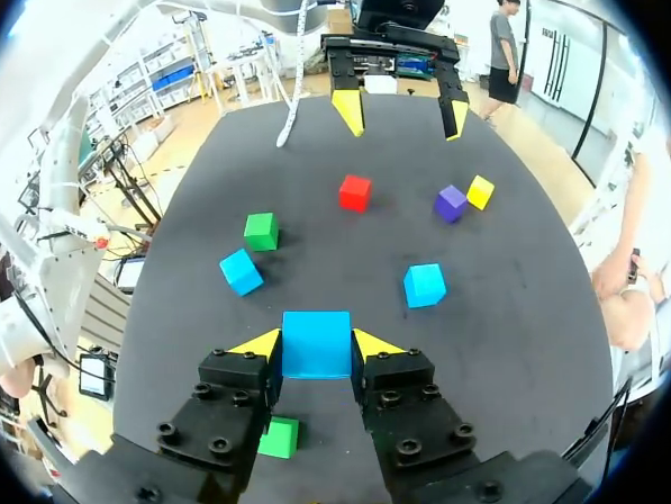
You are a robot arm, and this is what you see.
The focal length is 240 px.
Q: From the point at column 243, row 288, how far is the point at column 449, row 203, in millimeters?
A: Approximately 248 mm
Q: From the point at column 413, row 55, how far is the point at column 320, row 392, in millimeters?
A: Approximately 316 mm
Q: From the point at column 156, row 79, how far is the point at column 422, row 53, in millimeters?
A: Approximately 5077 mm
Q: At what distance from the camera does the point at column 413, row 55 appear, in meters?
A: Approximately 0.158 m
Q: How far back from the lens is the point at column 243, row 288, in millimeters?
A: Approximately 222 mm
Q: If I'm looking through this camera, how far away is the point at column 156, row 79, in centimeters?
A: Approximately 252.4 cm
